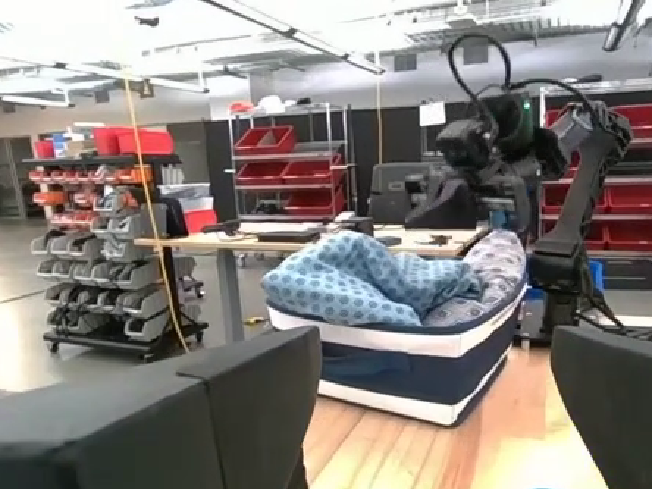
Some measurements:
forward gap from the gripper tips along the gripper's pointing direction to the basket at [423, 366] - 33.4 centimeters
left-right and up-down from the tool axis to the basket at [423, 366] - right: 1.6 centimeters; down: 20.9 centimeters
